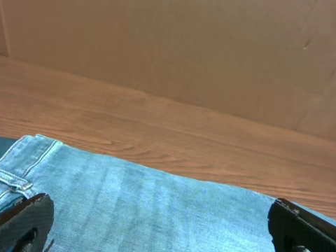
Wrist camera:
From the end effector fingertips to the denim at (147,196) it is 19 cm.
